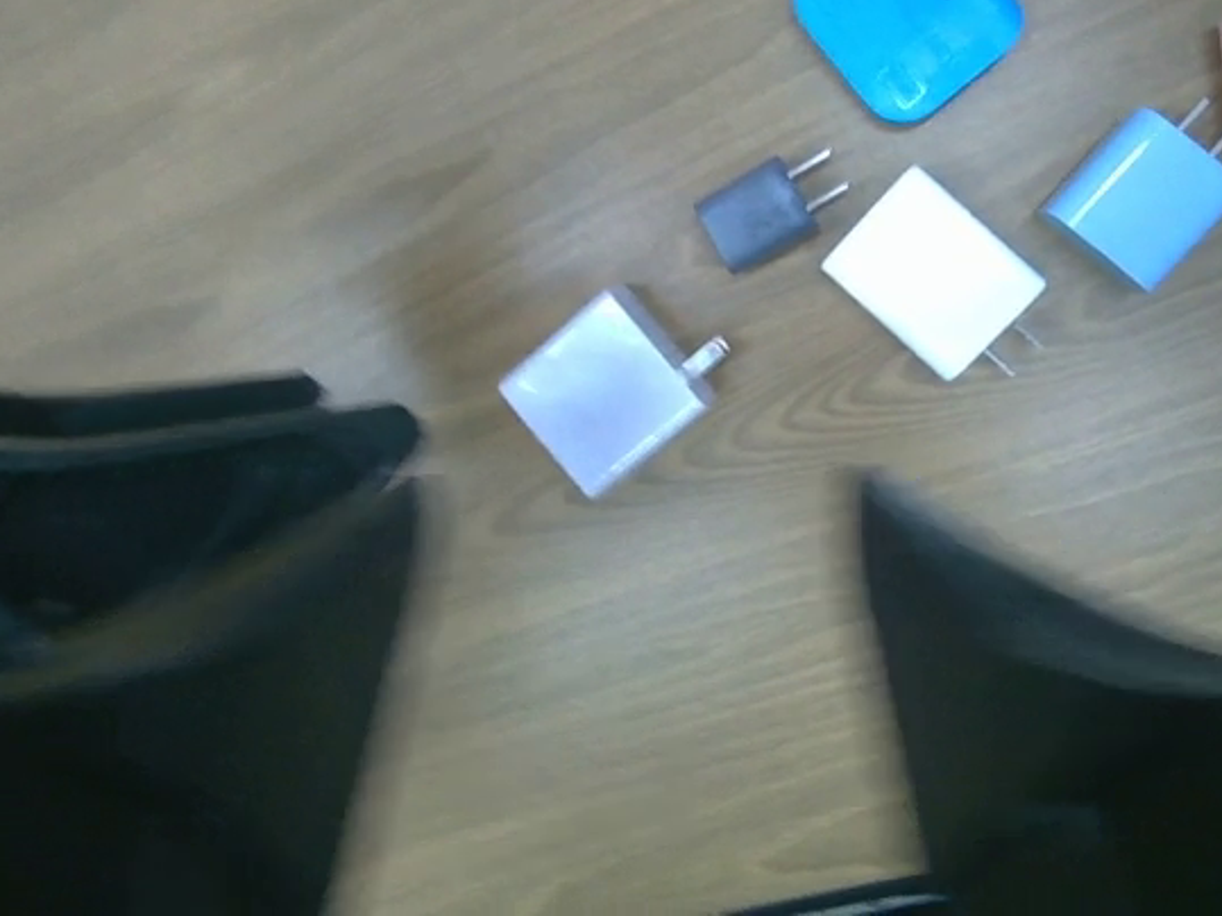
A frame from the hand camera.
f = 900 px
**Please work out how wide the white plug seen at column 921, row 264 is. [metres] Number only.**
0.058

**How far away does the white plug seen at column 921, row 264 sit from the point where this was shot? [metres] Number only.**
0.289

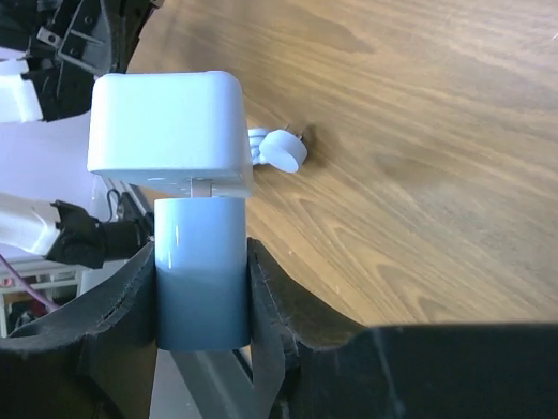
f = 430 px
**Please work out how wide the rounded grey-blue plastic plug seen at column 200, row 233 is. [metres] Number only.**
0.025

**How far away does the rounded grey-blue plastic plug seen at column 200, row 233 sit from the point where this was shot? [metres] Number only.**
0.116

